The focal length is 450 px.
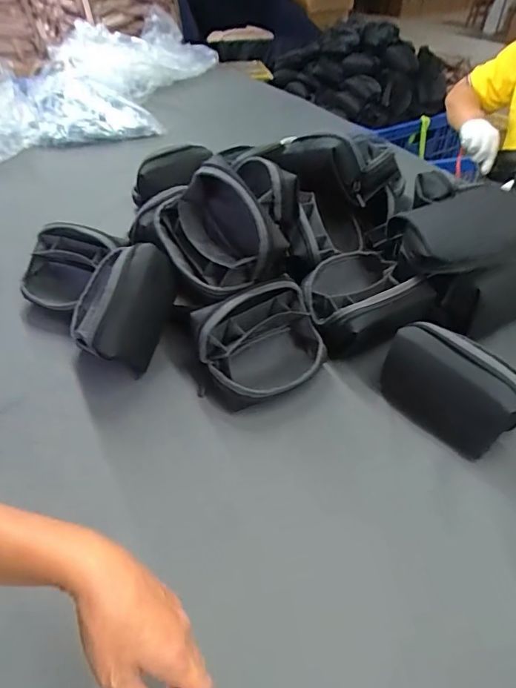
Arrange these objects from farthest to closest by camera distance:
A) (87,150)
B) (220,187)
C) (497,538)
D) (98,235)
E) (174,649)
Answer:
(87,150) → (98,235) → (220,187) → (497,538) → (174,649)

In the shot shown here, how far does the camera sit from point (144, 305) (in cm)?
62.9

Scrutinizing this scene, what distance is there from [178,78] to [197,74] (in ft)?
0.309

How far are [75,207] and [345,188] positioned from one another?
2.447 feet

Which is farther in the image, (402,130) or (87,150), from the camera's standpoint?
(402,130)

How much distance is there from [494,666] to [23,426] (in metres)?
0.597

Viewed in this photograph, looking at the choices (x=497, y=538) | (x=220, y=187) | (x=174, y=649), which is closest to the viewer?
(x=174, y=649)

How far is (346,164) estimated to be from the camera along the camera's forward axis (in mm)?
760

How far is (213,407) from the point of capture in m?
0.625

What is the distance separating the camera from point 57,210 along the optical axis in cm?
122.2

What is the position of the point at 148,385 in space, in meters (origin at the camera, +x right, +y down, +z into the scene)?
(-0.157, 0.059, 0.651)

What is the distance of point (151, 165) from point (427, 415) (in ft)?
2.424

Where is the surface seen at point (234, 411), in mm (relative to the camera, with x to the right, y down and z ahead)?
(-32, 92, 614)

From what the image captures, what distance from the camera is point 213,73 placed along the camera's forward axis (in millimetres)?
1975

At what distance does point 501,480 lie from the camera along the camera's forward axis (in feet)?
1.765

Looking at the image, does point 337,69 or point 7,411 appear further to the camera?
point 337,69

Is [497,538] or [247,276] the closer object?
[497,538]

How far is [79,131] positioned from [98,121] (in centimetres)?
7.6

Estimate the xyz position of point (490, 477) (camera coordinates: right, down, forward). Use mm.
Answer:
(278, 159, 541)

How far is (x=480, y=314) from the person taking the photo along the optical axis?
2.151 feet

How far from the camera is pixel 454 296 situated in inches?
25.89

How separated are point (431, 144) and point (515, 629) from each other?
8.432 ft

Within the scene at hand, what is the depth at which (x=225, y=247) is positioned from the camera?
0.671m
